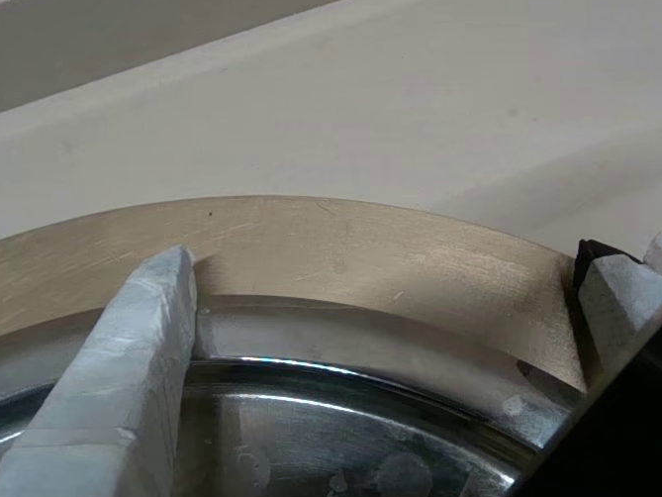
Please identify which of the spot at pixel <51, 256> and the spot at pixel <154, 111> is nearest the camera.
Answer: the spot at pixel <51, 256>
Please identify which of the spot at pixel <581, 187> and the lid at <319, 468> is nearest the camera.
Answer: the lid at <319, 468>
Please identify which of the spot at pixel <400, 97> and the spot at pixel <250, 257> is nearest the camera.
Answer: the spot at pixel <250, 257>
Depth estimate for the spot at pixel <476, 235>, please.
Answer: 130 mm
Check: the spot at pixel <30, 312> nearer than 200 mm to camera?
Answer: yes
